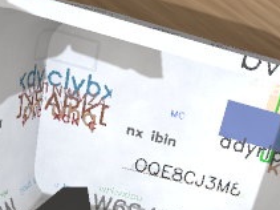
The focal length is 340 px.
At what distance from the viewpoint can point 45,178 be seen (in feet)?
0.86

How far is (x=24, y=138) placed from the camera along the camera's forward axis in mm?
241

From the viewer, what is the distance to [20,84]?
222mm

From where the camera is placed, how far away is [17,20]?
193mm

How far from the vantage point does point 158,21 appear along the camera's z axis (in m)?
0.23

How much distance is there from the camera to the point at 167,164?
0.24 metres

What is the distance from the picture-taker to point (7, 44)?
7.91 inches
